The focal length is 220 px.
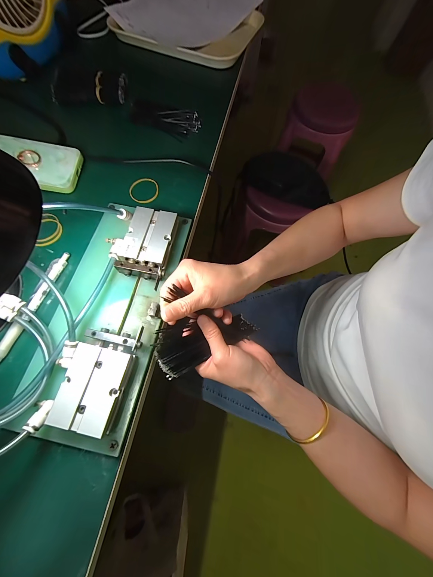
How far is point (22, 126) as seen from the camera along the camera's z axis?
36.7cm

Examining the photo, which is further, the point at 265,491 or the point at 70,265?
the point at 265,491

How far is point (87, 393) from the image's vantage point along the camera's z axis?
0.675ft

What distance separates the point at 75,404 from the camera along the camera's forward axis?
0.656 ft

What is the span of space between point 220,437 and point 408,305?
968 millimetres

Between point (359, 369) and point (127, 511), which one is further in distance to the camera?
point (127, 511)

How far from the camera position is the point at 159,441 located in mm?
817

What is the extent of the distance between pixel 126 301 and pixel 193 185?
0.200 metres

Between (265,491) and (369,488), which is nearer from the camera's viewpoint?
(369,488)

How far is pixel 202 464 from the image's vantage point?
0.831 metres

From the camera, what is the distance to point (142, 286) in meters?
0.263

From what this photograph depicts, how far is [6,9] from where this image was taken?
344 millimetres

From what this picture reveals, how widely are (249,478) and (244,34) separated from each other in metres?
1.406

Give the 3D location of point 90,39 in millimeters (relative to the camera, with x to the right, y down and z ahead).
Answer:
(-273, -539, 467)

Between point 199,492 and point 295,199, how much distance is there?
105.4 centimetres

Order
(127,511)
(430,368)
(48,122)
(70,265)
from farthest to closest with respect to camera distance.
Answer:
(127,511) → (48,122) → (70,265) → (430,368)

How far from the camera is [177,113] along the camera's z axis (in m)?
0.374

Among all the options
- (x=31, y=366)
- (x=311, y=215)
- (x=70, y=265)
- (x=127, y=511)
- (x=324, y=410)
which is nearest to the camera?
(x=31, y=366)

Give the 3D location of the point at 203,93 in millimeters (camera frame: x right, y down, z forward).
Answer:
(-29, -446, 493)

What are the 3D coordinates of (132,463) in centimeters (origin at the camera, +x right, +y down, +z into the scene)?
(-28.4, 58.9, 72.8)

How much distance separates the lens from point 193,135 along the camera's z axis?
0.376 metres

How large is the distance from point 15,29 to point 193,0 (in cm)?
39.7

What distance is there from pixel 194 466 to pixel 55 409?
838mm
